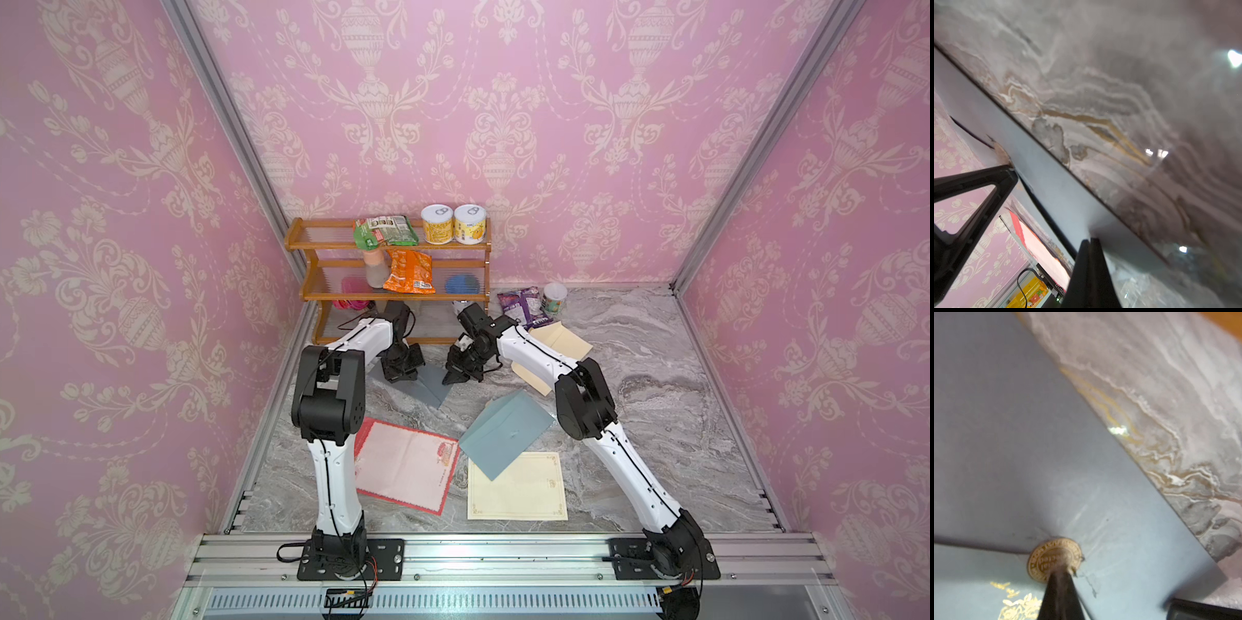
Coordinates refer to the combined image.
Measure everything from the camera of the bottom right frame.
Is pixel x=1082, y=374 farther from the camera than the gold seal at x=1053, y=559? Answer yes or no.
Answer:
No.
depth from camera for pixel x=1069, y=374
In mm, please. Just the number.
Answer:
64
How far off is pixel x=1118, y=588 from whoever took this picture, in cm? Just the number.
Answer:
11.3
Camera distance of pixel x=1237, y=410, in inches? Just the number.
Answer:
3.7
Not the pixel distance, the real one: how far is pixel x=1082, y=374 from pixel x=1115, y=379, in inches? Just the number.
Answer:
0.5
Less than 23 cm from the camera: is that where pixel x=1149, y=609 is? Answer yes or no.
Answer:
Yes.
